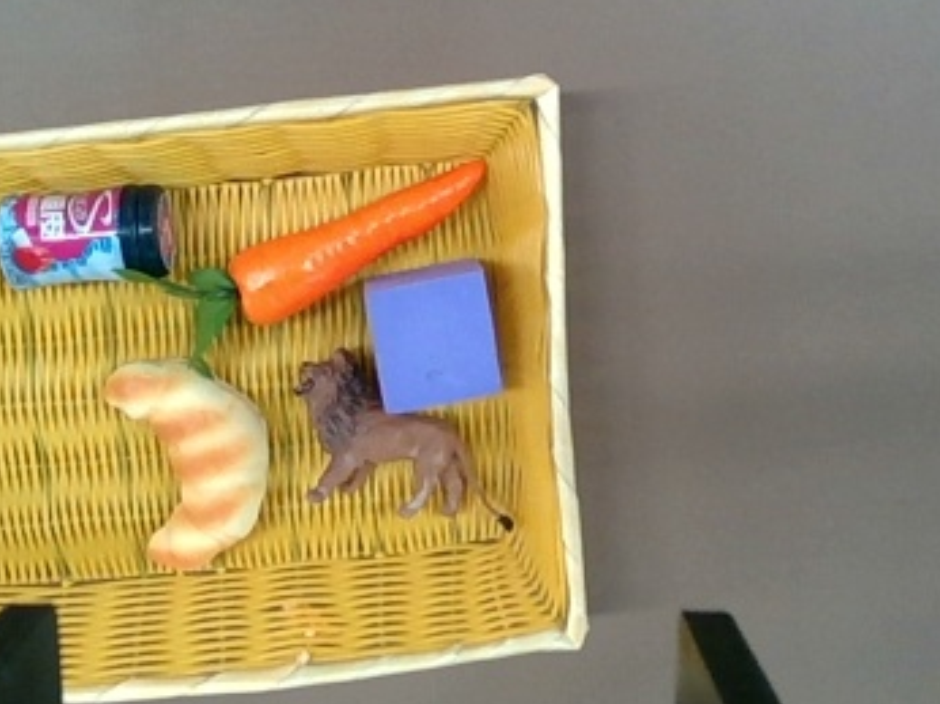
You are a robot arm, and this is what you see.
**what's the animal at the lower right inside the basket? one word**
Lion

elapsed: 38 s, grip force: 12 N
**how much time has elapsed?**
38 s have elapsed.

**wrist camera vertical offset from the gripper axis to the carrot at [357, 243]**
Up: 2.1 centimetres

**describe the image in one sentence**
A yellow woven basket on a grey-brown surface holds a carrot, a purple block, a toy lion, a croissant and a small container with a black lid, with dark gripper fingers at the bottom edge.

**Quick one: is the carrot at [357, 243] leftward of the tool tip? (yes/no)**
Yes

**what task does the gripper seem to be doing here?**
It looks like it's picking items from or placing them into a basket.

**how far forward along the tool axis is the croissant toy at [191, 460] relative to the finger tips**
37.0 centimetres

**Along the approach direction, how far must the gripper still advance to reach the can at [77, 237]?**
35.3 centimetres

